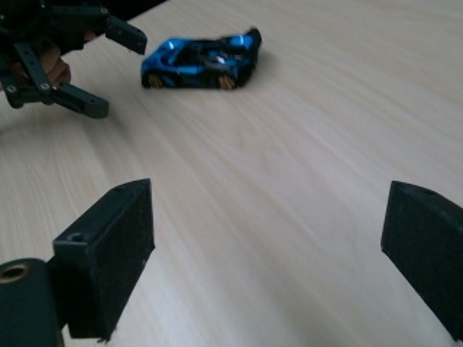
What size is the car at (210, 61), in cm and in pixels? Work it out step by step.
Physical size ≈ 13.2 cm
Opposite edges: (140, 71), (256, 56)
Size in the image = √((256 − 140)² + (71 − 56)²) = 117 px
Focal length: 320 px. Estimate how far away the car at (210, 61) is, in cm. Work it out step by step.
Distance from the camera = focal length × physical size / size in the image = 320 × 13.2 / 117 = 36.1 cm
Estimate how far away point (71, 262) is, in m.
0.062
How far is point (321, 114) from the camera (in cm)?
28.9
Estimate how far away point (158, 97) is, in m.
0.357
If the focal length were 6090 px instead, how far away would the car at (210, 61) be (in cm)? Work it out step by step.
Distance from the camera = focal length × physical size / size in the image = 6090 × 13.2 / 117 = 687.1 cm
